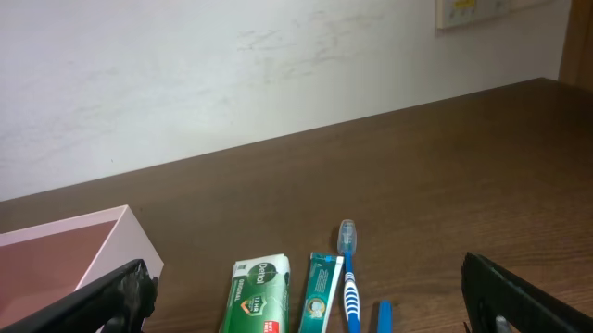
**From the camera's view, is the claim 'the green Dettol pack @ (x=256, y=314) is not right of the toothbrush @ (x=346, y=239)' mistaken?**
no

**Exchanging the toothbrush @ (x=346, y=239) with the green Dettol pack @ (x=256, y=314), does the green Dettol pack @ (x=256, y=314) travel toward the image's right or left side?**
right

